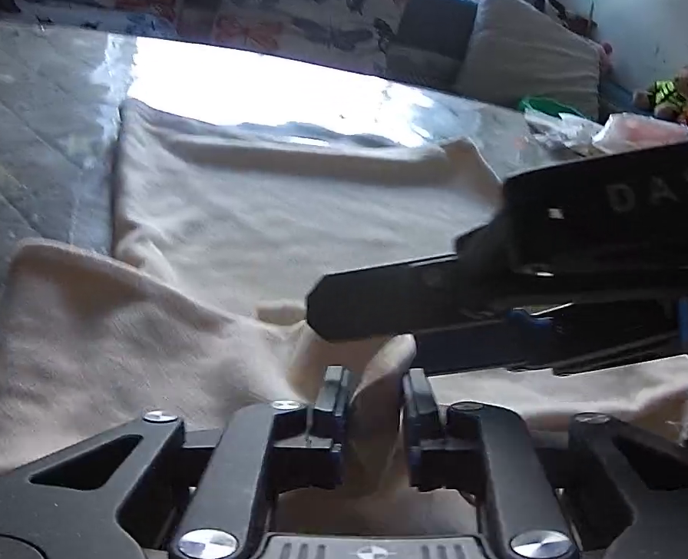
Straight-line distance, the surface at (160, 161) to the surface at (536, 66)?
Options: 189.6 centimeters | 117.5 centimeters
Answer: 189.6 centimeters
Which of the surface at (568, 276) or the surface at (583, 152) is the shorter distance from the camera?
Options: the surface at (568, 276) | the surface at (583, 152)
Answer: the surface at (568, 276)
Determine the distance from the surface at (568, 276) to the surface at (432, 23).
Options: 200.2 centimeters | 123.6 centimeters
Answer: 200.2 centimeters
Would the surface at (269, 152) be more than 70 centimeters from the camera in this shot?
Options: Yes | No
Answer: No
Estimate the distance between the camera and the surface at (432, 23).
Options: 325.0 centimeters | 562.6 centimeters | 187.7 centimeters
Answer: 187.7 centimeters
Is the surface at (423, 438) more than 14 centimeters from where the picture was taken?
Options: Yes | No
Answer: No
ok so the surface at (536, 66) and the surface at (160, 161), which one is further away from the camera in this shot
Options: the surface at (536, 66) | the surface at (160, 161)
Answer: the surface at (536, 66)
